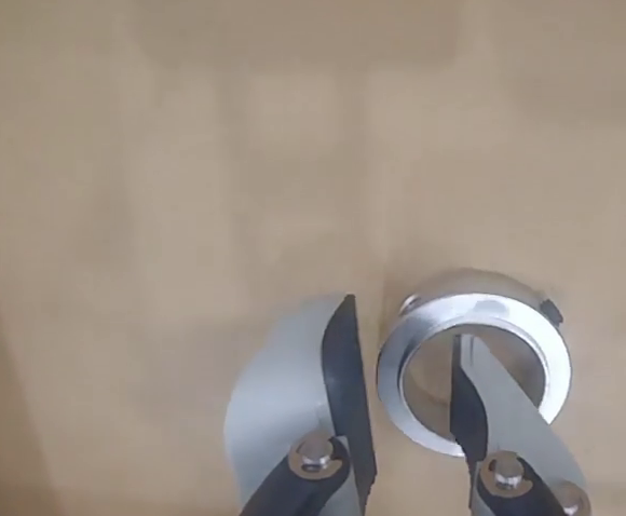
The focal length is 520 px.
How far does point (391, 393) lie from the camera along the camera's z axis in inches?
5.22

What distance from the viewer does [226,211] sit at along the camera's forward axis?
13.7cm

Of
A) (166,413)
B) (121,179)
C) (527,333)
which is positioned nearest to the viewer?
(527,333)

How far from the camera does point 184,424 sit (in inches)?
6.42

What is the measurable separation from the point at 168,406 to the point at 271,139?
0.086 meters

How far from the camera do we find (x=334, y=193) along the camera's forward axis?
0.426ft

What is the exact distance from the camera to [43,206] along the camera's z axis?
0.481 ft

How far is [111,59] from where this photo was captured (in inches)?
5.15

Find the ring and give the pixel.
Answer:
(557, 363)

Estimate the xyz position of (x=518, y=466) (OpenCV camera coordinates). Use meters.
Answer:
(0.035, 0.036, 0.082)

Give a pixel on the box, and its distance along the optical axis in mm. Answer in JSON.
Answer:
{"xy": [505, 103], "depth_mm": 115}

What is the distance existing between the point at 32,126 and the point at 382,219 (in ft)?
0.280

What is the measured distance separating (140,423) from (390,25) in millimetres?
132

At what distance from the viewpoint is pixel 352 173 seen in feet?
0.418

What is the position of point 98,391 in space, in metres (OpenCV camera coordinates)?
(-0.064, 0.040, 0.164)

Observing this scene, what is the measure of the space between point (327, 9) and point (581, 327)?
0.315 ft

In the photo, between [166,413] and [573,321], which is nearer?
[573,321]

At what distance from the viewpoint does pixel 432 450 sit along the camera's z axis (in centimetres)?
14.9

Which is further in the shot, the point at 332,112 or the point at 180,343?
the point at 180,343
